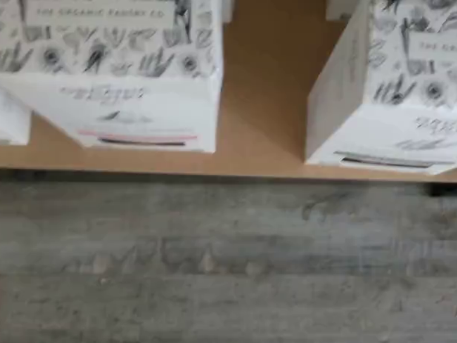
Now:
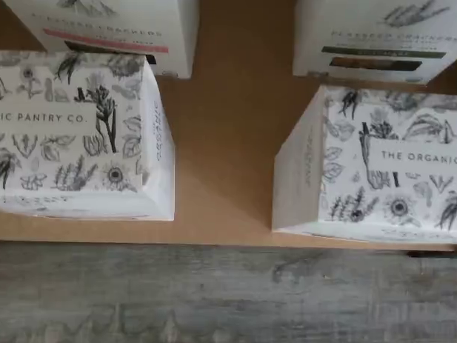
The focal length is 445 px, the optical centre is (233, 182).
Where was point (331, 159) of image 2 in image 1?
[376, 49]
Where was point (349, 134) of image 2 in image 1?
[392, 28]
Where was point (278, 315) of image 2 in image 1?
[308, 249]
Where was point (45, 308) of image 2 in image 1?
[94, 240]
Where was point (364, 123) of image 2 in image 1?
[405, 18]
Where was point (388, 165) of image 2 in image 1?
[425, 54]
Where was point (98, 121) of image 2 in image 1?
[176, 16]
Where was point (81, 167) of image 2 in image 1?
[162, 56]
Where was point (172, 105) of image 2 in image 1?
hidden
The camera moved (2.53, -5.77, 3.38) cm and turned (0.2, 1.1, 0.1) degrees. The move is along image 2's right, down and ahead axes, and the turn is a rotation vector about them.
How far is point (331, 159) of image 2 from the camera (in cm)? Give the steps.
Match in image 1: (376, 49)
Lens distortion: small
With the camera's turn undone = (376, 49) rotated by (-0.2, -1.1, -0.1) degrees = (366, 51)
Shift in y = 51 - 159 = -108 px
Pixels from centre = 51 - 182 = -131 px
Depth = (focal length * move down - pixels from centre * move ahead) / shift = (445 * (-5.77) - (-131) * 3.38) / (-108) = (-2567.65 - (-442.78)) / (-108) = -2124.87 / (-108) = 19.7 cm
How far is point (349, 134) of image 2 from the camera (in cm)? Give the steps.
Match in image 1: (392, 28)
Lens distortion: small
With the camera's turn undone = (392, 28) rotated by (-0.2, -1.1, -0.1) degrees = (382, 30)
Shift in y = 30 - 134 = -104 px
Pixels from centre = 30 - 182 = -152 px
Depth = (focal length * move down - pixels from centre * move ahead) / shift = (445 * (-5.77) - (-152) * 3.38) / (-104) = (-2567.65 - (-513.76)) / (-104) = -2053.89 / (-104) = 19.7 cm
